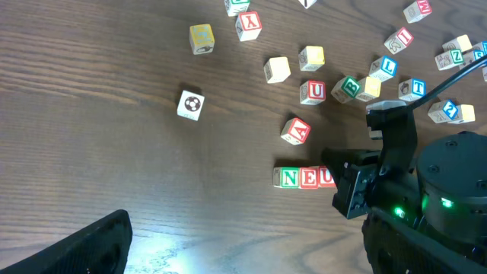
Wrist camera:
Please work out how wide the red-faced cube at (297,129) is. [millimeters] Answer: I'd put it at 38 millimeters.
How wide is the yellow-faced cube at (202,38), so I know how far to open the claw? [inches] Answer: 1.3 inches wide.
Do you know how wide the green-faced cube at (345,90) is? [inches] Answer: Maybe 1.6 inches.
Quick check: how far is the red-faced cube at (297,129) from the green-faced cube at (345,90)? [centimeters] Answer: approx 11.3 centimeters
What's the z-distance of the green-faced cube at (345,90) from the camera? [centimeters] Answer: It's 40.3 centimeters away.
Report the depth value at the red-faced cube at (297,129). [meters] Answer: Estimated at 0.372 meters.
